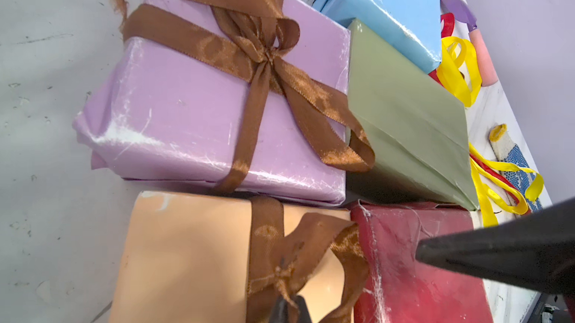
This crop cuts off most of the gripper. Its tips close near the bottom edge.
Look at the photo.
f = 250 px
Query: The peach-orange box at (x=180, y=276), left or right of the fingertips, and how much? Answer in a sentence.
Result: It's 5.3 centimetres to the left.
